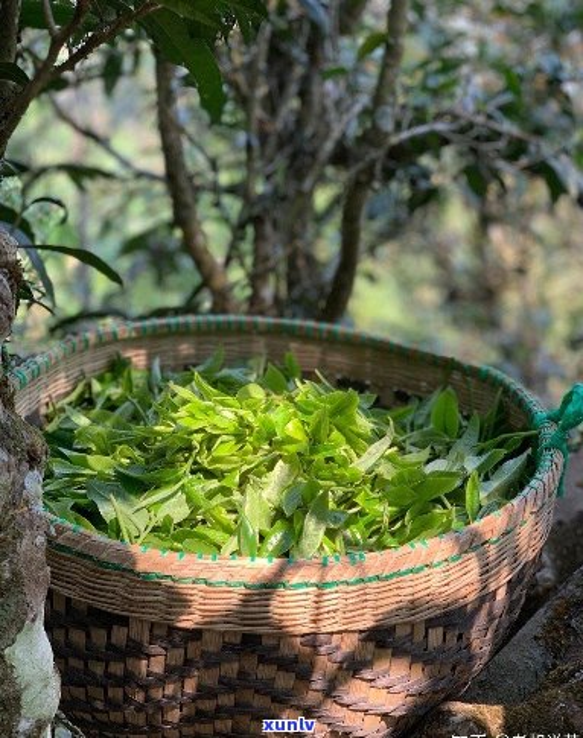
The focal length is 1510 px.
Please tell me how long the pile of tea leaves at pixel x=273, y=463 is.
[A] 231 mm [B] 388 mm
[B] 388 mm
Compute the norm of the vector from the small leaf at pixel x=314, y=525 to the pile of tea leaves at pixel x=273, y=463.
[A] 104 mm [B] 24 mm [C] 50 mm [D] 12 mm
[A] 104 mm
